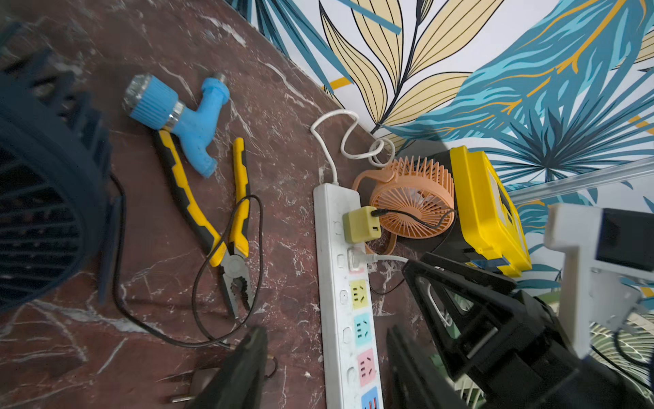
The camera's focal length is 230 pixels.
Distance from the fingertips to the pliers located at (240, 220): 0.170 metres.
